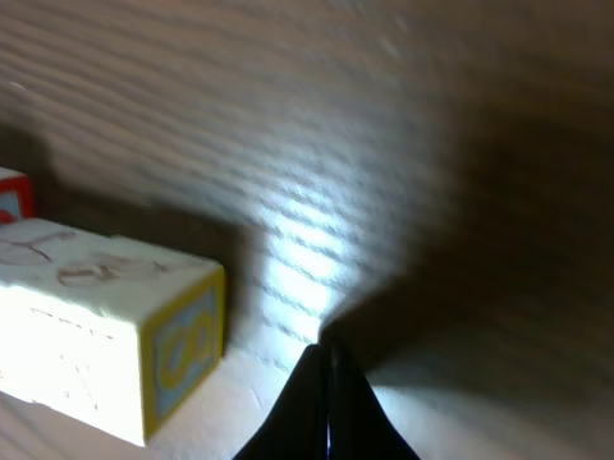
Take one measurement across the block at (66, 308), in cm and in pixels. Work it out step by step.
Real span ≈ 3.9 cm
Edges: (42, 402), (86, 233)
Span in the image = √((86 − 42)² + (402 − 233)²) = 175 px
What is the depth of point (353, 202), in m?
0.084
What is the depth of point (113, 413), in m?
0.082
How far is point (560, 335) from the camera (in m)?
0.078
